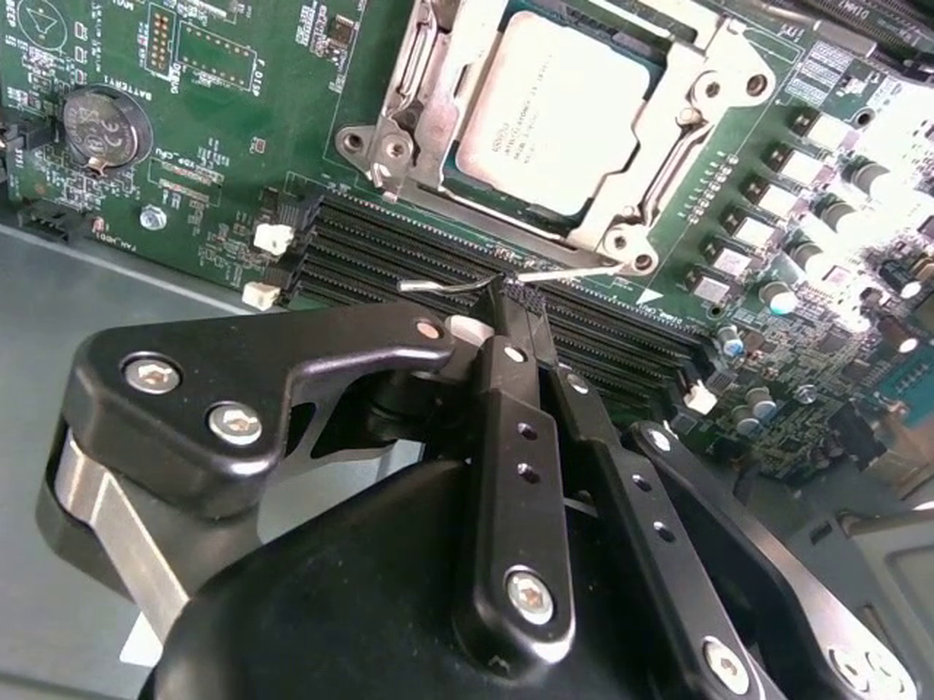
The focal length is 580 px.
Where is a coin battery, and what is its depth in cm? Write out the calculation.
Position in the image: (107, 123)
Endpoints: (65, 140), (145, 113)
Span in the image = √((145 - 65)² + (140 - 113)²) = 84 px
Physical span ≈ 2.4 cm
Depth = focal length × physical span / span in the image = 580 × 2.4 / 84 = 16.6 cm
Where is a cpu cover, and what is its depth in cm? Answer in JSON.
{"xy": [686, 134], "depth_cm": 15.6}
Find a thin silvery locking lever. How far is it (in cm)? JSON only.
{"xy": [546, 276], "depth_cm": 18.2}
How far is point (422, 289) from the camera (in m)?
0.185
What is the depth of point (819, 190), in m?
0.165
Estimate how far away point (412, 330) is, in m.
0.113
